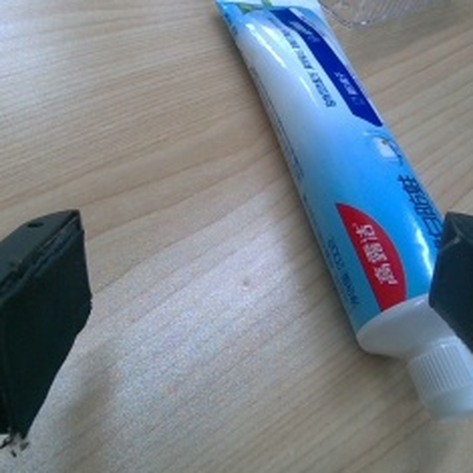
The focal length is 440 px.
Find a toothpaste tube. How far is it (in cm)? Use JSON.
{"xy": [373, 216], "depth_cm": 12.7}
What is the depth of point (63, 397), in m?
0.119
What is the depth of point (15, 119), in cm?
16.7
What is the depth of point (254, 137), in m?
0.183
